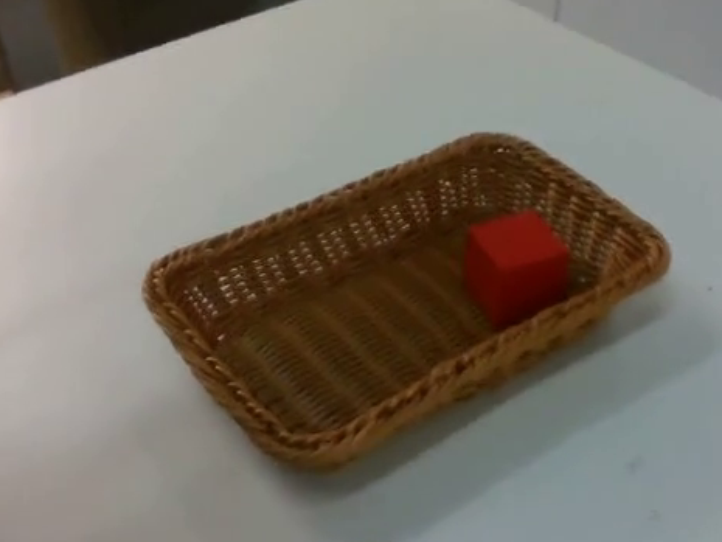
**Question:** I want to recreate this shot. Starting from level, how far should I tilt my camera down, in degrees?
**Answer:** 38

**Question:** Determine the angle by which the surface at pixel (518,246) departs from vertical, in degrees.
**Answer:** 89

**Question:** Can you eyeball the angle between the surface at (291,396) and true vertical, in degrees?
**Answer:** 90

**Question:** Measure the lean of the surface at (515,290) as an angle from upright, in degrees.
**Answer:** 2

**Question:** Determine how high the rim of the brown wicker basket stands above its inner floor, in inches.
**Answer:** 2.0

